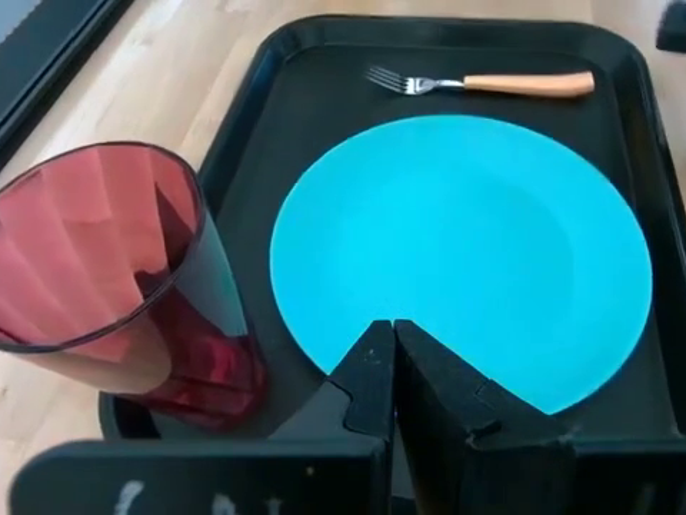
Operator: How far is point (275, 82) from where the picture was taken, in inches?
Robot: 18.2
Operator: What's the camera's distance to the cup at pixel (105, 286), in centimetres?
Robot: 22.1
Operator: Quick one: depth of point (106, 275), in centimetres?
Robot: 21.9
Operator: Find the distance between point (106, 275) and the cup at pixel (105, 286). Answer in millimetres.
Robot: 6
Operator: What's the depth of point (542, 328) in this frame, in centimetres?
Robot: 28.5
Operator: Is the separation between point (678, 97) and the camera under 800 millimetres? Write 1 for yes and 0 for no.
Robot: 1
